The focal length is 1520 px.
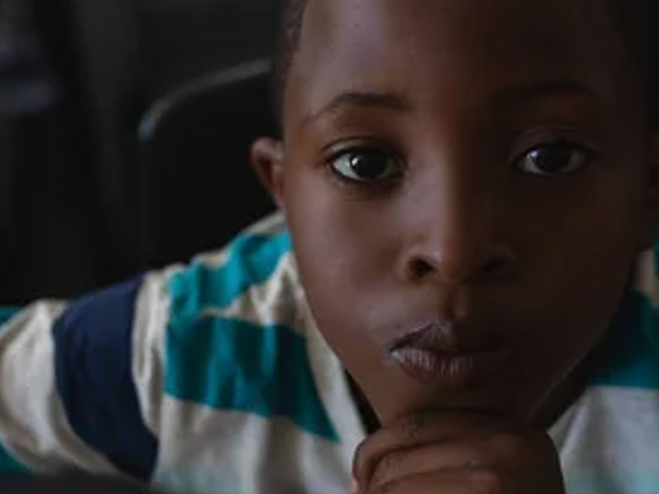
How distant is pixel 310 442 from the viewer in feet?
2.71

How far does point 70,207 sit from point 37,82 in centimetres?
21

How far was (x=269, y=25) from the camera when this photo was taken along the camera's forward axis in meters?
2.26

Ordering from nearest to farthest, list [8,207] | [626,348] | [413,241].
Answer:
[413,241] < [626,348] < [8,207]

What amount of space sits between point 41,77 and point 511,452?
62.7 inches

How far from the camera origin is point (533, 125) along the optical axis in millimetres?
646

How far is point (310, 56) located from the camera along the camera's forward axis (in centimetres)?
70

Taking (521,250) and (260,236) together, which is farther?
(260,236)

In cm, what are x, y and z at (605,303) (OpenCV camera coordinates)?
(12, 2, 67)

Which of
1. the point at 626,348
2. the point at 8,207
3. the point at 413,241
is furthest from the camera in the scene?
the point at 8,207

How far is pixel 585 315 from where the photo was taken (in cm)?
66

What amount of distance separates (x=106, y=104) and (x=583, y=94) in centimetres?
156

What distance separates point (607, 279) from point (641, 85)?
102 millimetres

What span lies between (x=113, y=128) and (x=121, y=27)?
23cm

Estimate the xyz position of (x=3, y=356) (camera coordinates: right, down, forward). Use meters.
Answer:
(-0.18, 0.06, 0.82)

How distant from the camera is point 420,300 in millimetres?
639

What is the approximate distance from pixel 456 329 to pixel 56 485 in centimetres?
48

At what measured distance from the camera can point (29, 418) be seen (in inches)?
31.8

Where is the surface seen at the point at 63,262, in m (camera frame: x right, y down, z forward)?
(-0.34, 0.02, 1.93)

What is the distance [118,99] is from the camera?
2145mm

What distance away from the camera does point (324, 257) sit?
26.7 inches

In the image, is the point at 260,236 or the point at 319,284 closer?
the point at 319,284
